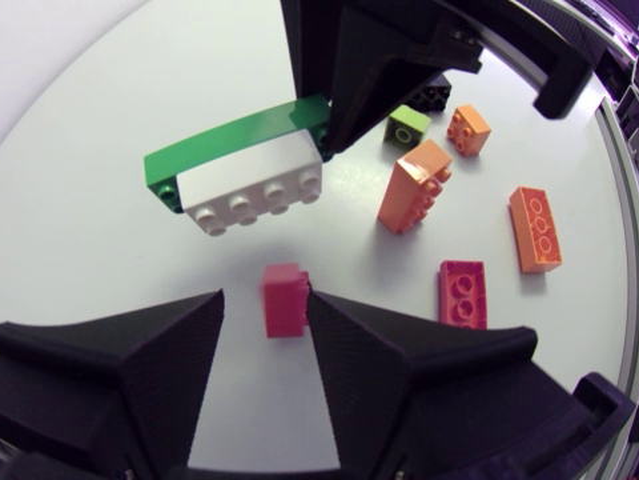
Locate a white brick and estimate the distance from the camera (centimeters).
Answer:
(253, 194), 12.6 centimeters

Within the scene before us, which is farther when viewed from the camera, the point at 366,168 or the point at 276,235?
the point at 366,168

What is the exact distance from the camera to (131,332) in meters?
0.048

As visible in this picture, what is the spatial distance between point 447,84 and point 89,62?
52.6cm

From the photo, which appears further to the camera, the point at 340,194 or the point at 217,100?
the point at 217,100

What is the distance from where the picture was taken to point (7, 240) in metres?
0.198

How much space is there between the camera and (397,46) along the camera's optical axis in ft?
0.229

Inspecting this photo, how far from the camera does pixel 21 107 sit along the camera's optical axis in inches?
11.36

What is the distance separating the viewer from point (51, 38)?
0.277 metres

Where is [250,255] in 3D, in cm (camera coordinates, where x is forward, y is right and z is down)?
(20.2, -4.6, 1.1)

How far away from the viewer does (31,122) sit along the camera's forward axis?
0.277 m

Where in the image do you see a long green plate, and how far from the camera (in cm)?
(238,139), 12.8 cm

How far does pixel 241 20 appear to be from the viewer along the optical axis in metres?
0.338

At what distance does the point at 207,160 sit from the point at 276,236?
0.091 m

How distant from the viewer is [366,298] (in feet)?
0.627

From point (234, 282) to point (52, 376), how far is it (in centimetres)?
16.4

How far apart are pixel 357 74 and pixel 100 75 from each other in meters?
0.429

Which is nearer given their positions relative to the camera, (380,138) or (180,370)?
(180,370)

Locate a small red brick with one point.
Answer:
[280, 300]

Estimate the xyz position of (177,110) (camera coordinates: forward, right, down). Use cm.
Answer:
(26.1, -14.0, -13.1)
